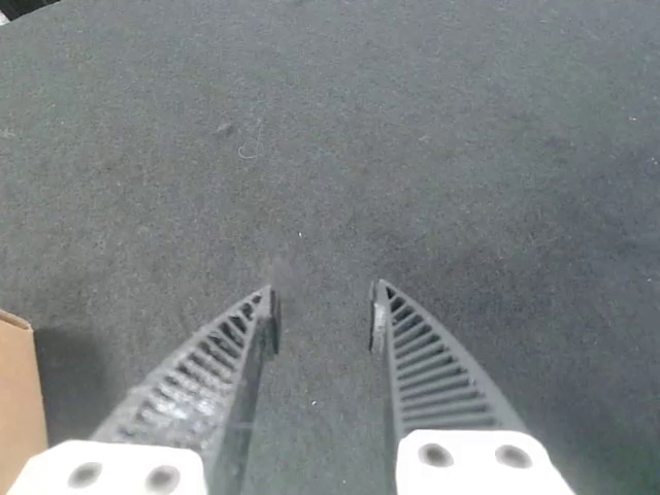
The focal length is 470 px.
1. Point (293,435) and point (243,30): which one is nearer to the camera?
Point (293,435), I think.
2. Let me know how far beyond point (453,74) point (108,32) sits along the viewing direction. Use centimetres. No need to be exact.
That's about 7 cm.
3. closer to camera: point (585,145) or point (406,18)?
Point (585,145), I think.
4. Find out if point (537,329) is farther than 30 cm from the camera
No
